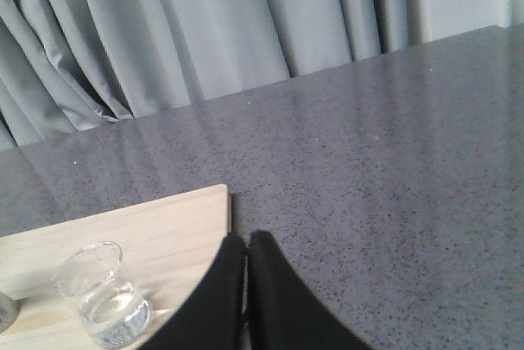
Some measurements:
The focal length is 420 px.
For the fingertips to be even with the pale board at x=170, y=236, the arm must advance 248 mm.
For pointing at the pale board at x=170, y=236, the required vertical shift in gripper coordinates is down.
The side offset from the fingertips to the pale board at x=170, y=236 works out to 73 mm to the left.
